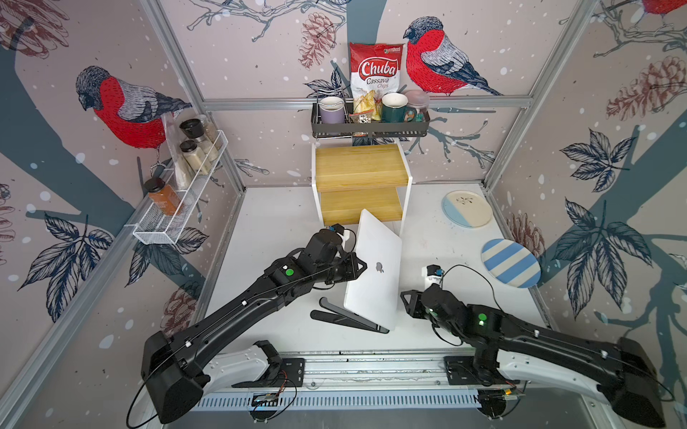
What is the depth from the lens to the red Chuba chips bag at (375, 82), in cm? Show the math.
Actual size ≈ 16.9 cm
Edges: (350, 82), (400, 82)
Apparent size = 400 − 350 = 50 px
Focal length ≈ 260 px
Distance = focal length × actual size ÷ apparent size = 260 × 16.9 ÷ 50 = 87.9 cm
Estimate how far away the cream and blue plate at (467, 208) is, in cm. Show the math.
Actual size ≈ 21.4 cm
Edges: (443, 208), (491, 208)
Apparent size = 491 − 443 = 48 px
Distance = focal length × actual size ÷ apparent size = 260 × 21.4 ÷ 48 = 115.9 cm
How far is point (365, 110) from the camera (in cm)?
86.9
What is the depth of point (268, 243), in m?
1.026
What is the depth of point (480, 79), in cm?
92.3
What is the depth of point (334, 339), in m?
0.812
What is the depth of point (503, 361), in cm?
61.8
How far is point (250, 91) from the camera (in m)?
0.926
